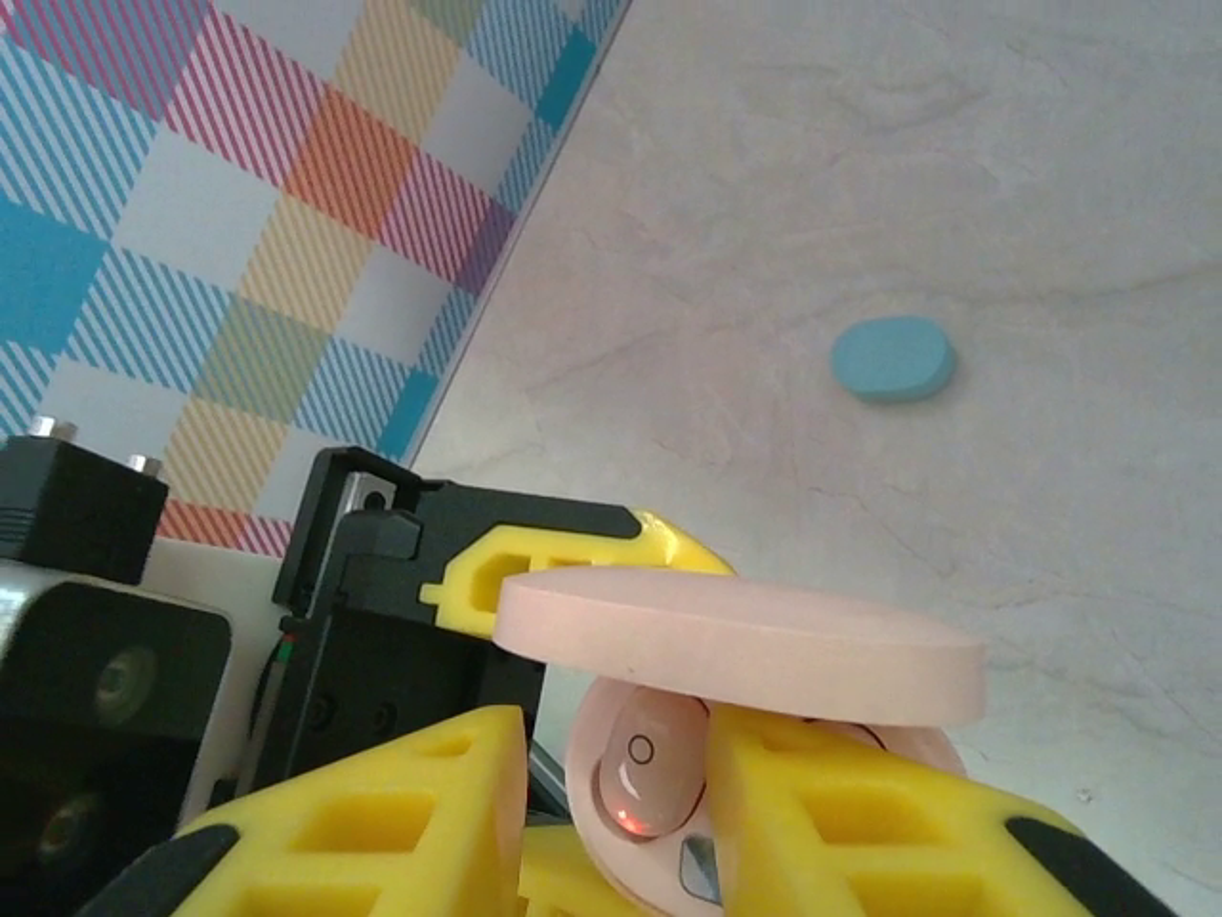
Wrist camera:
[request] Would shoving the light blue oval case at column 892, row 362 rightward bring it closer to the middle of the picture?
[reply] no
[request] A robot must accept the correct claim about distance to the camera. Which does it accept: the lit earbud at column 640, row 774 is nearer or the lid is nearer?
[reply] the lid is nearer
